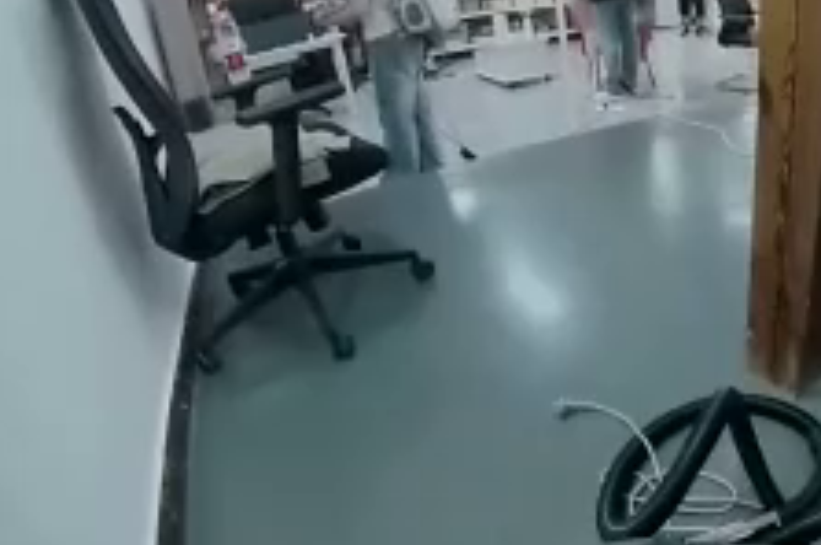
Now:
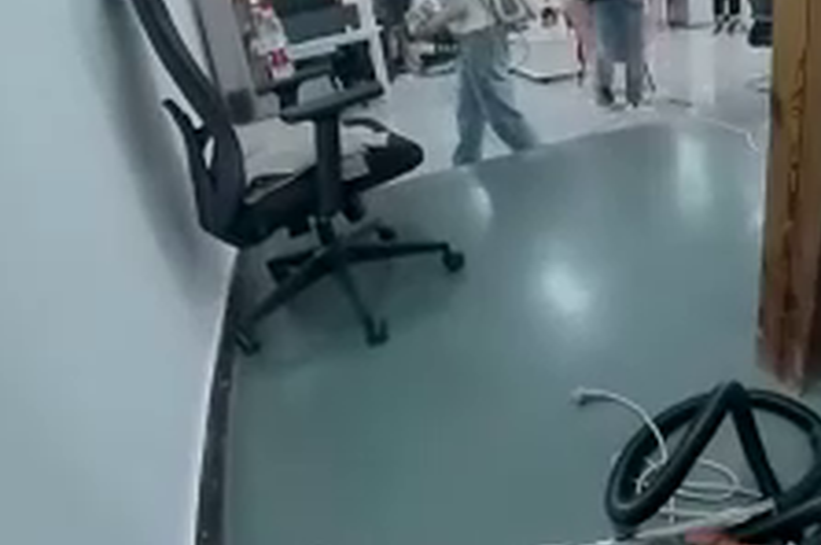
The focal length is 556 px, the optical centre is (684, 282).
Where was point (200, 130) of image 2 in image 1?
[152, 138]
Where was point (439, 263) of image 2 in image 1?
[408, 273]
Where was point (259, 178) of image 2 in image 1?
[214, 186]
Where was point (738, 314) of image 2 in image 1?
[724, 318]
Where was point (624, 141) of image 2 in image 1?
[596, 144]
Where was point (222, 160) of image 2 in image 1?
[175, 167]
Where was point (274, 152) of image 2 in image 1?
[230, 159]
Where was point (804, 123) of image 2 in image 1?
[795, 111]
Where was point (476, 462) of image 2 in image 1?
[455, 483]
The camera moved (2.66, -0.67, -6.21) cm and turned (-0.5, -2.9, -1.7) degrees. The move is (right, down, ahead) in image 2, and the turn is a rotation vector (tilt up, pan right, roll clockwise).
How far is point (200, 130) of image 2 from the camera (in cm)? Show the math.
Match in image 1: (152, 138)
Lens distortion: too large to triangulate
Depth by eye ≈ 108.2 cm
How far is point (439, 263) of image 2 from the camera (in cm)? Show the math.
Match in image 1: (408, 273)
Lens distortion: too large to triangulate
Depth by eye ≈ 173.5 cm
